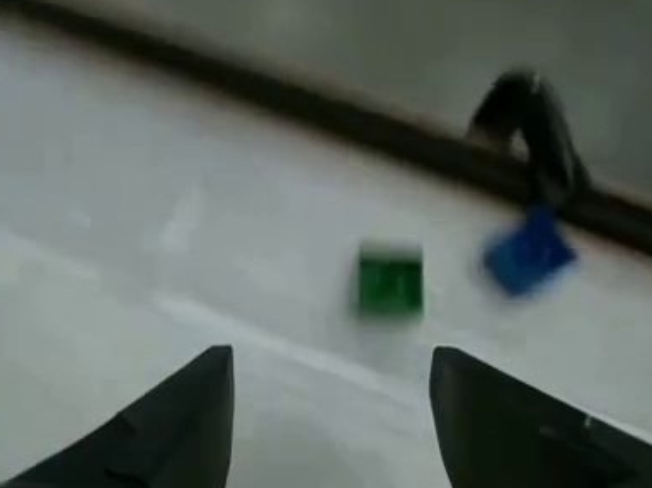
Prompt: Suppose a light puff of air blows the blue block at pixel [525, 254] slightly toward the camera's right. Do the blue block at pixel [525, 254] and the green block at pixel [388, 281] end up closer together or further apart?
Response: Further apart.

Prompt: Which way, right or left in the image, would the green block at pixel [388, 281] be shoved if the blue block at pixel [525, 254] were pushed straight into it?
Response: Left.

